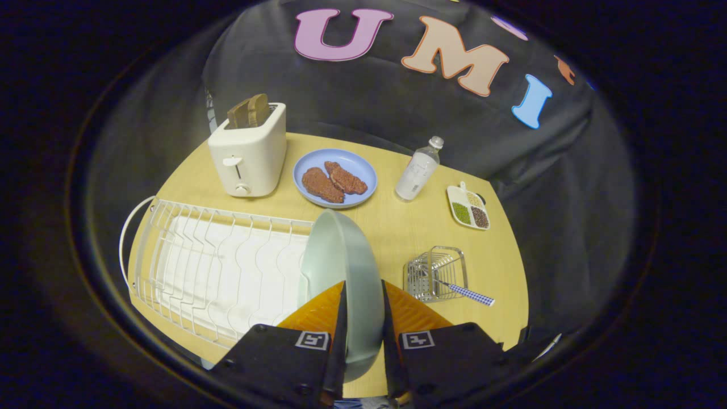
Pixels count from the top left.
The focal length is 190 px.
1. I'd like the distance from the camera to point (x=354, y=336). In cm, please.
approx. 7.7 cm
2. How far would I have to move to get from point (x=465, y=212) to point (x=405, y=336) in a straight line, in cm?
approx. 51.0 cm
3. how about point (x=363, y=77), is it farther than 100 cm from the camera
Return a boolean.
false
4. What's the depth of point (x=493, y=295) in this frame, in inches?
approx. 14.0 in
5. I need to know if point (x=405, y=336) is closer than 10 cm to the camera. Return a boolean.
true
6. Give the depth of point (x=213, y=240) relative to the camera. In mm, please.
approx. 262 mm
